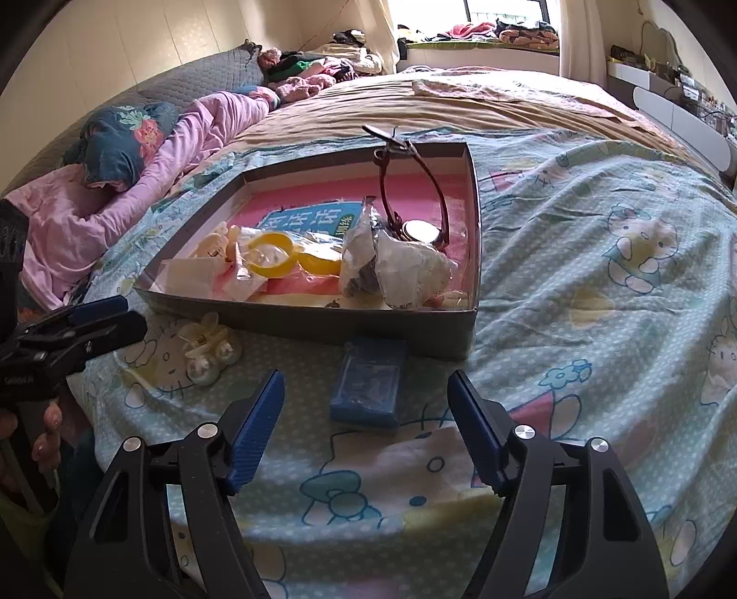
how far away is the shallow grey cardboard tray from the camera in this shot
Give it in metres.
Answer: 0.145 m
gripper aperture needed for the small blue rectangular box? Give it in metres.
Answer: 0.028 m
